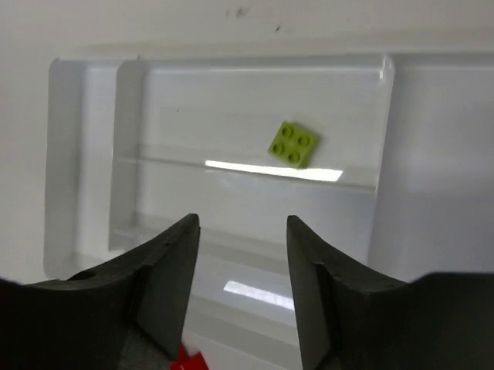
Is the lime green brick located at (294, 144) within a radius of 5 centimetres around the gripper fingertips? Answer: No.
